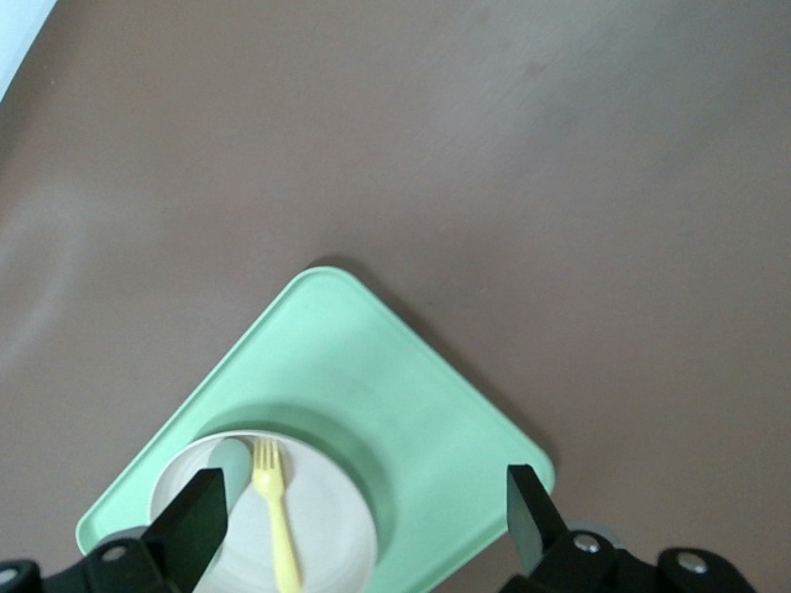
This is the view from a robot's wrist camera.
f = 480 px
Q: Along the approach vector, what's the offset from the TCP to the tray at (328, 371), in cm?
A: roughly 21.7 centimetres
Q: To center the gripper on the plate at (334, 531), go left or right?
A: left
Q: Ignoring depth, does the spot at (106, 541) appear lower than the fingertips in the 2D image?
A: yes
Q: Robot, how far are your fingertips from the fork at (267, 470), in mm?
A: roughly 264 millimetres
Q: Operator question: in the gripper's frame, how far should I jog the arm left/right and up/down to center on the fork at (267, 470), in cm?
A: left 9.6 centimetres, then down 10.9 centimetres
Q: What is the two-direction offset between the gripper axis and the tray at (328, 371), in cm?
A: left 4.3 centimetres, then down 2.4 centimetres
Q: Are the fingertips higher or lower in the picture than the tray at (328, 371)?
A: lower
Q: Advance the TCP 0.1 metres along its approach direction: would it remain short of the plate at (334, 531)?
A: yes
